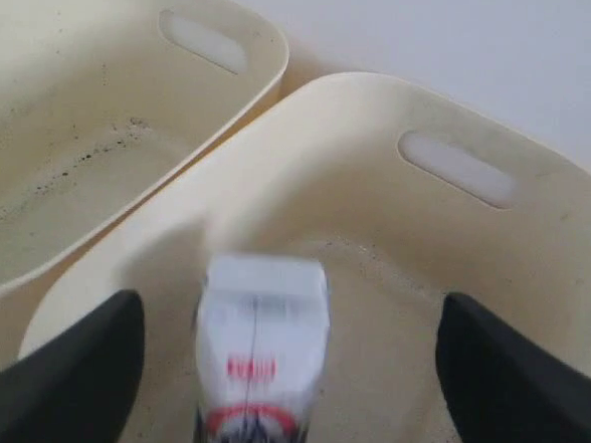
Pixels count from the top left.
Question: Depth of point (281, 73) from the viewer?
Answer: 28.1 cm

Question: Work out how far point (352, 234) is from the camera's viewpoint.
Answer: 37.0 cm

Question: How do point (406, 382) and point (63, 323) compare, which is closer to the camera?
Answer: Point (63, 323)

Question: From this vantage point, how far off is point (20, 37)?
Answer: 32.8 cm

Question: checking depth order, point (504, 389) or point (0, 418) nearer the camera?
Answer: Point (0, 418)

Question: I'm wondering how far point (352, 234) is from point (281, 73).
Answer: 13.9 cm

